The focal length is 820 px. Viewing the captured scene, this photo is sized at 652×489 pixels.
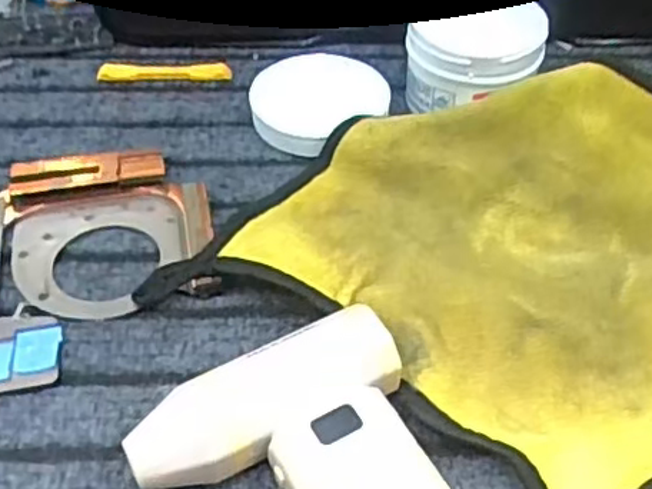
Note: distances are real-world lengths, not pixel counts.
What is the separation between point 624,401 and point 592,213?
4.06 inches

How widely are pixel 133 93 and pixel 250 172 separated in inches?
4.12

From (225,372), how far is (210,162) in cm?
16.7

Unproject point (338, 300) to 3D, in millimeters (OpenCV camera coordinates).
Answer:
(5, 24, 352)

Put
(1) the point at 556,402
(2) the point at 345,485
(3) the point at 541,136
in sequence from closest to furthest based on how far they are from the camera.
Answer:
(2) the point at 345,485
(1) the point at 556,402
(3) the point at 541,136

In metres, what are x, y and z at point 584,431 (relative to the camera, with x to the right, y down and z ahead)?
(0.102, 0.074, 0.322)

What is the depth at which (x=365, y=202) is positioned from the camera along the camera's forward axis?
1.362 feet

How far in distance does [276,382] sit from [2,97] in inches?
11.27

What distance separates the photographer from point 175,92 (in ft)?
1.625

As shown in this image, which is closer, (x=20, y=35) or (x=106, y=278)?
(x=106, y=278)

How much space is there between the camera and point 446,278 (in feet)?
1.175

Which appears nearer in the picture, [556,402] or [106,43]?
[556,402]

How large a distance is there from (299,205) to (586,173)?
0.471ft

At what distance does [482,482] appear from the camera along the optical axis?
1.026ft

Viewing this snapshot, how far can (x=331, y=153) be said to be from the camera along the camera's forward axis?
17.10 inches

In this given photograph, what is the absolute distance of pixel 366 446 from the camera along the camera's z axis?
0.292 m

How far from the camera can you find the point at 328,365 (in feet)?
1.027

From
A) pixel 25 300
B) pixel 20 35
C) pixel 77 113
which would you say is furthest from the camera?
pixel 20 35

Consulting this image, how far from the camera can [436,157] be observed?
41.7cm

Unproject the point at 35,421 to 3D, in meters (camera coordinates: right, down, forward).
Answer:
(-0.117, 0.071, 0.333)

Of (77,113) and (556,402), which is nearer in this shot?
(556,402)

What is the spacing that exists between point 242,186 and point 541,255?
15.9 cm

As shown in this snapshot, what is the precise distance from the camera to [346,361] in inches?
12.38
